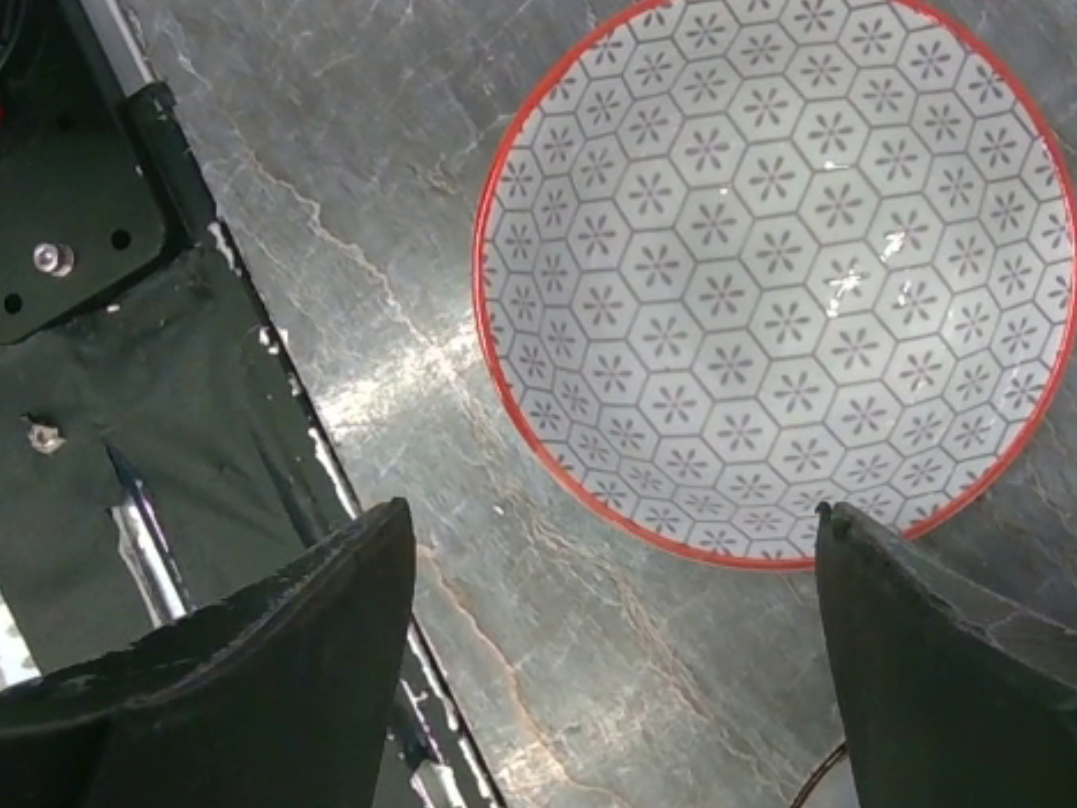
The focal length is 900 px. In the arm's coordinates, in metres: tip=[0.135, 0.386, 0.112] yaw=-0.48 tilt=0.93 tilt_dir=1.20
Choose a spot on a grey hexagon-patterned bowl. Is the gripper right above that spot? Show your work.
Grey hexagon-patterned bowl: at (778, 219)
Spot straight below the gripper: (632, 522)
Error right in the image ≈ 0.030 m
Error up in the image ≈ 0.071 m
Image right, in the arm's axes = (cos(yaw), sin(yaw)) = (cos(-0.48), sin(-0.48)) = (0.887, -0.462)
Image up, in the arm's axes = (-sin(yaw), cos(yaw)) = (0.462, 0.887)
Move = error right × image right + error up × image up = 0.030 × (0.887, -0.462) + 0.071 × (0.462, 0.887) = (0.059, 0.049) m
Goal = tip + move = (0.135, 0.386) + (0.059, 0.049) = (0.194, 0.435) m
Distance to move = √(0.059² + 0.049²) = 0.077 m
Lined up (within 0.02 m)? 0.077 ≥ 0.02, so no
